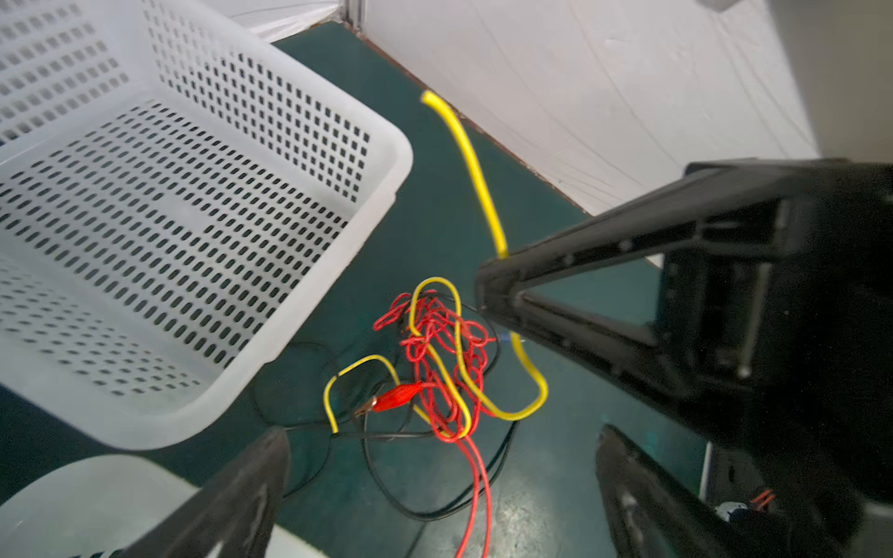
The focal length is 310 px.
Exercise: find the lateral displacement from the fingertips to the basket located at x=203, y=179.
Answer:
left: 23.7 cm
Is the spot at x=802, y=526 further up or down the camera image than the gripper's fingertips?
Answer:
down
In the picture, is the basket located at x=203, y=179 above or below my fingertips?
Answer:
above
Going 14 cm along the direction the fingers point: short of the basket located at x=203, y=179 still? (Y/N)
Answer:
Y
